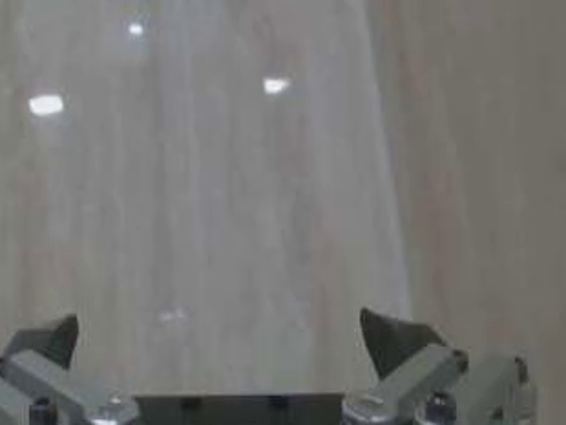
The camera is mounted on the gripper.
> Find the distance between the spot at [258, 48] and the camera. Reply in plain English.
The spot at [258, 48] sits about 54.4 cm away.
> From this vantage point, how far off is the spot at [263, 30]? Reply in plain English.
The depth is 54.6 cm.
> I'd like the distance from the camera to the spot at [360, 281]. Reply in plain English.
The camera is 54.2 cm from the spot at [360, 281].
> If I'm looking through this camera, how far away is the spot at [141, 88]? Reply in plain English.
Its depth is about 51.3 cm.
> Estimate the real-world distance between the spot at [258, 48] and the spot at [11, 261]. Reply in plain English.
It's about 26.0 cm.
